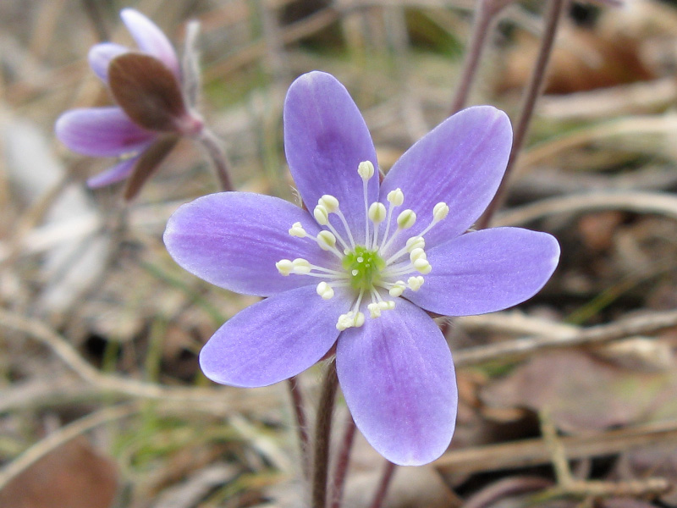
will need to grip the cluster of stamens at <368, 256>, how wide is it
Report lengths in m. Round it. Probably around 0.01 m.
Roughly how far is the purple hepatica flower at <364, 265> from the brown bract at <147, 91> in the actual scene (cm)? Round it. About 2 cm, straight-line.
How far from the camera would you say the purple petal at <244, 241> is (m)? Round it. That's 0.06 m.
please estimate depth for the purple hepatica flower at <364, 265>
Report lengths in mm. 67 mm or so.
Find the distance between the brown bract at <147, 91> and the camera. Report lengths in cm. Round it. Maybe 7 cm.
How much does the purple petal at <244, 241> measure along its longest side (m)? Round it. Best guess, 0.01 m.
